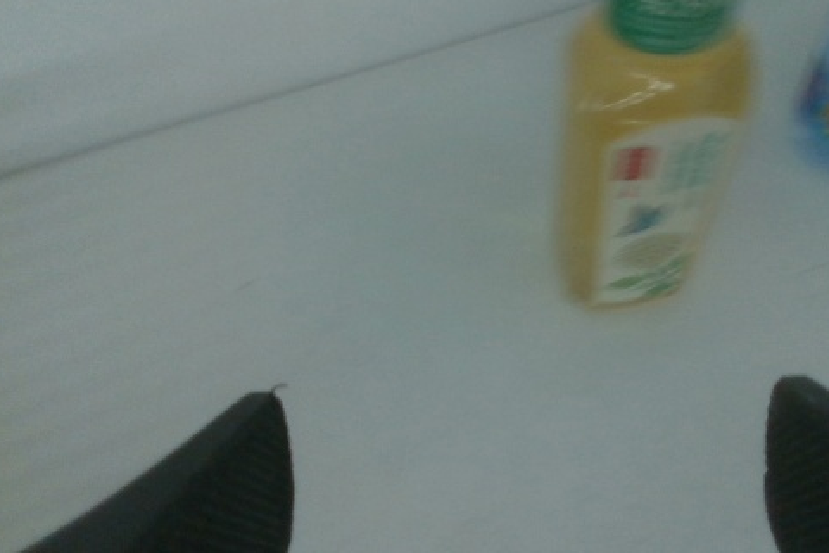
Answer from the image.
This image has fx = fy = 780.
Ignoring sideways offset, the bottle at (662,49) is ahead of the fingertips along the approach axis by 14 cm.
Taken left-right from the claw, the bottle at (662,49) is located 4 cm right.
